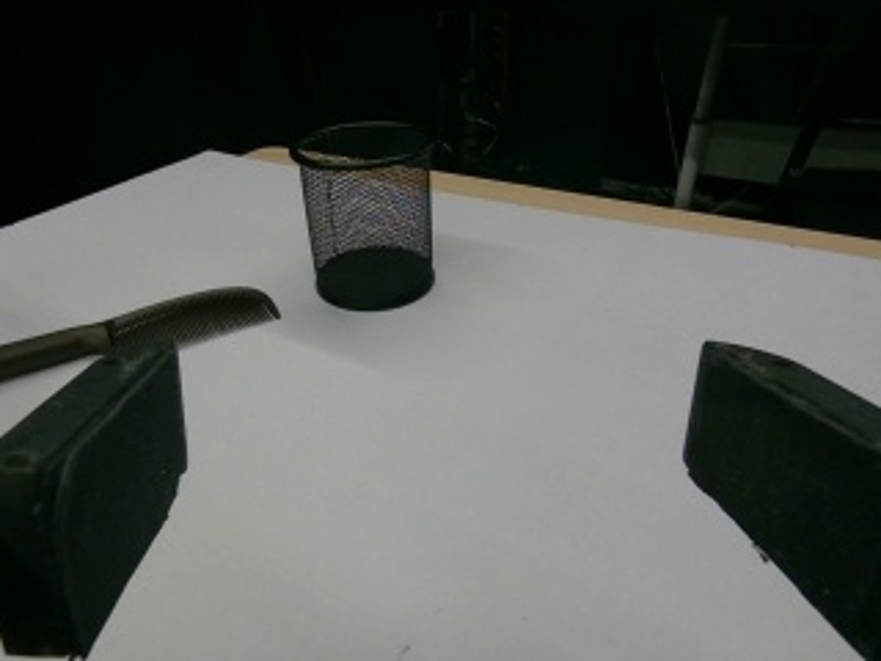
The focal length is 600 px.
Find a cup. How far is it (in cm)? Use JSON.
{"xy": [348, 163], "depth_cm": 33.2}
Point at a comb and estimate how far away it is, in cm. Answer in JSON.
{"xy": [202, 315], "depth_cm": 38.7}
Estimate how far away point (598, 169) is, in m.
1.896
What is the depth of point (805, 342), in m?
0.327
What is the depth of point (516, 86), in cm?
199.0
